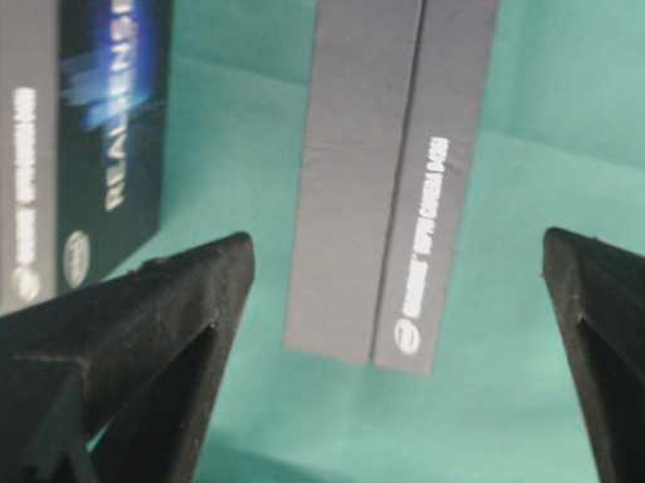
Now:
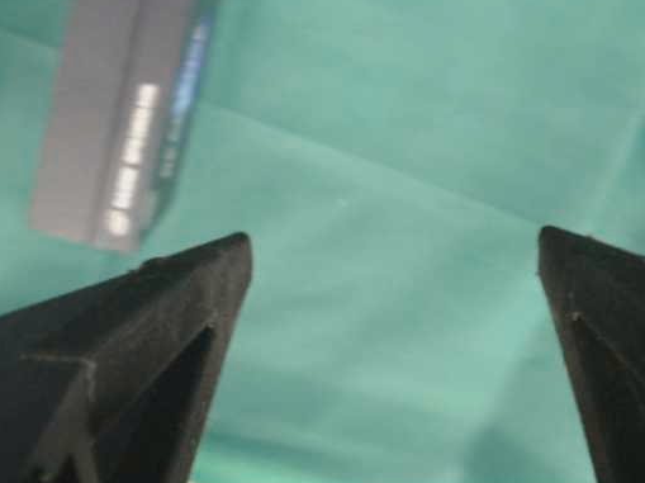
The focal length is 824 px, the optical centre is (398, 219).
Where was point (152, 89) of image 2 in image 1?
[444, 144]
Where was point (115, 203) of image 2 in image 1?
[402, 309]
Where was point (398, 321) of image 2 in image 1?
out of view
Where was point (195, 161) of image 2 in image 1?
[479, 212]
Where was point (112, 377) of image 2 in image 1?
on the gripper
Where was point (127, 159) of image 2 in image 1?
[414, 247]
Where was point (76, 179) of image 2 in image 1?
[344, 281]
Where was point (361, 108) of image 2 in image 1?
out of view
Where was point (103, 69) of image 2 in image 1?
[372, 119]
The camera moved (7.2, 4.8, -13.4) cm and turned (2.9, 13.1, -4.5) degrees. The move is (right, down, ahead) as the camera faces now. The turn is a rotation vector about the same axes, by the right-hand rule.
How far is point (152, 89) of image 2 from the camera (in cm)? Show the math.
In image 1: (444, 144)
Lens distortion: small
With the camera's turn undone = (444, 144) rotated by (-2.9, -13.1, 4.5) degrees = (259, 182)
Disparity in x = 259 - 152 = 107 px
Pixels from centre = 259 - 398 = -139 px
Depth = (focal length * move right - pixels from centre * move ahead) / disparity = (824 * 7.2 - (-139) * (-13.4)) / 107 = (5932.8 - 1862.6) / 107 = 4070.2 / 107 = 38.0 cm
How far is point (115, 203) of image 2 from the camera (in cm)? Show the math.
In image 1: (402, 309)
Lens distortion: small
With the camera's turn undone = (402, 309) rotated by (-2.9, -13.1, 4.5) degrees = (201, 347)
Disparity in y = 347 - 203 = 144 px
Pixels from centre = 347 - 219 = 128 px
Depth = (focal length * move down - pixels from centre * move ahead) / disparity = (824 * 4.8 - 128 * (-13.4)) / 144 = (3955.2 - (-1715.2)) / 144 = 5670.4 / 144 = 39.4 cm
